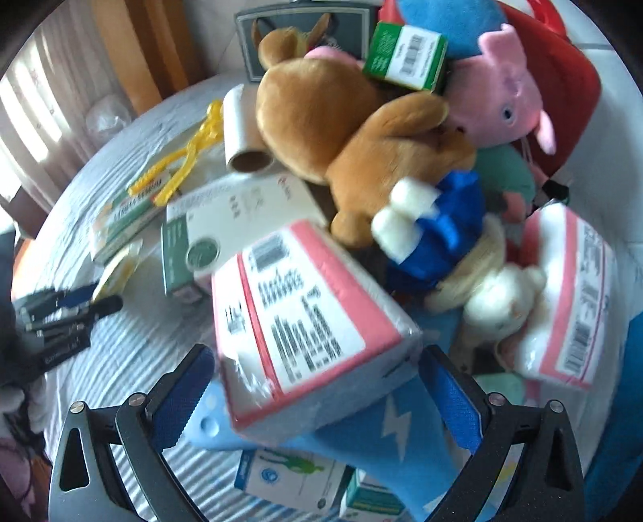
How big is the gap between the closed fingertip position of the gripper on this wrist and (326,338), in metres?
0.042

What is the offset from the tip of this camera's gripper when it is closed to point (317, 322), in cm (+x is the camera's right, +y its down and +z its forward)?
(-0.1, -1.7, -3.4)

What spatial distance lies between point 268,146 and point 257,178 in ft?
0.119

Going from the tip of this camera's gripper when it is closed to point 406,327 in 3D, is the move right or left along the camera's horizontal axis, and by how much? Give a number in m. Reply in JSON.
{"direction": "right", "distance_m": 0.031}

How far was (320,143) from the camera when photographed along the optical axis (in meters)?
0.146

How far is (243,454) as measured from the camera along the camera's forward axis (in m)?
0.132

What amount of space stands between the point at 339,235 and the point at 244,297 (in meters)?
0.065

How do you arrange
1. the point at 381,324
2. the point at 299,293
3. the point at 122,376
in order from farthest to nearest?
1. the point at 122,376
2. the point at 299,293
3. the point at 381,324

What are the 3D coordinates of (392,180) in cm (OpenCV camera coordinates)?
(4.2, -5.1, 12.5)

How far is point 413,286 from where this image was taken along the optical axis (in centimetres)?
12.9

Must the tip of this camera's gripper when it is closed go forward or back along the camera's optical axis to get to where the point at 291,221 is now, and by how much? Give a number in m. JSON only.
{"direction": "forward", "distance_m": 0.057}

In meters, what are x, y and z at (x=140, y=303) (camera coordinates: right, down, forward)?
(-0.175, 0.030, 0.202)

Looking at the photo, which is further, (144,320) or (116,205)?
(116,205)

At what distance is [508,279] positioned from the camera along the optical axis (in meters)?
0.098

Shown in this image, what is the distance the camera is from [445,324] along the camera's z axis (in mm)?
131

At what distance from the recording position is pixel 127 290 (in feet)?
0.688

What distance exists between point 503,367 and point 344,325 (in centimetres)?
12.0

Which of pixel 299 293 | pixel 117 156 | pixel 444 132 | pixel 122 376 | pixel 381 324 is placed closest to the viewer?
pixel 381 324

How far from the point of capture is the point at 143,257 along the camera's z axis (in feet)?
0.739

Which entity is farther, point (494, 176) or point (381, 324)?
point (494, 176)

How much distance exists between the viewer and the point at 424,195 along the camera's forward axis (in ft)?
0.364

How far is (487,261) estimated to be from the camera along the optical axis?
10.9cm

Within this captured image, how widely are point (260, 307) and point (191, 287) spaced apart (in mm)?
96

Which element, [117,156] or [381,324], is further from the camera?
[117,156]

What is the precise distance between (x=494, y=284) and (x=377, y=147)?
99 mm

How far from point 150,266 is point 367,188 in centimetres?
22.5

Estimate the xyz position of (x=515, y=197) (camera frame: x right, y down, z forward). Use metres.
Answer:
(0.167, -0.064, 0.150)
